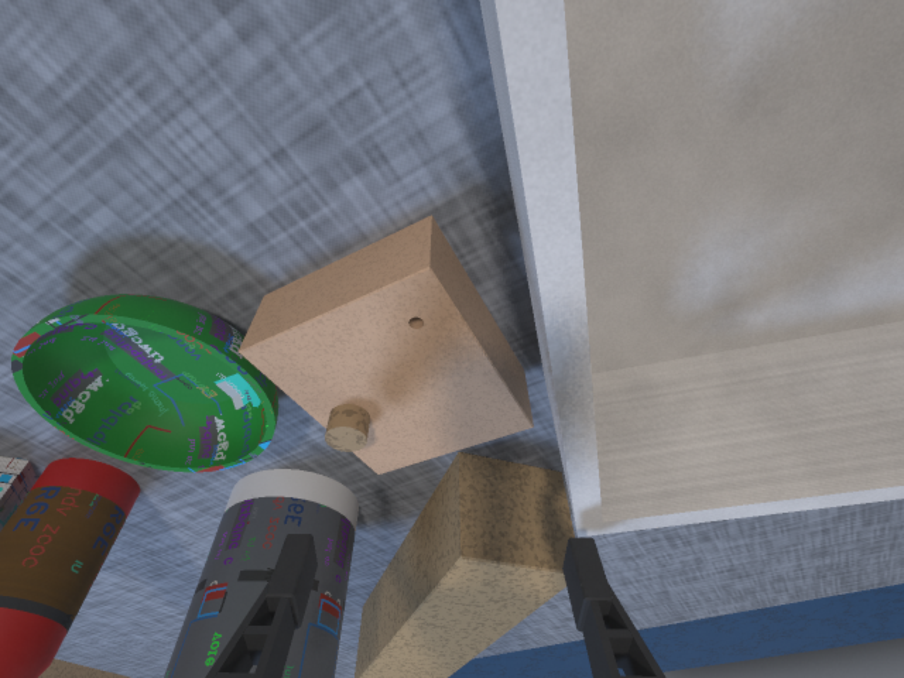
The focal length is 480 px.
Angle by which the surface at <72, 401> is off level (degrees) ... 73°
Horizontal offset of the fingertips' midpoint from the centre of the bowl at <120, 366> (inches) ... 3.9 in
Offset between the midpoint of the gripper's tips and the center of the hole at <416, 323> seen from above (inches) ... 1.9 in
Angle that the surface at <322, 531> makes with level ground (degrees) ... 90°
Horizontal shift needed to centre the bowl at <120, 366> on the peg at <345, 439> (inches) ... 2.7 in
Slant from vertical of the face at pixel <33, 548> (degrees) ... 0°
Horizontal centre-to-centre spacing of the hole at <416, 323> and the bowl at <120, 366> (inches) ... 4.0 in
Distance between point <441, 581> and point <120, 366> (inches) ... 6.2 in
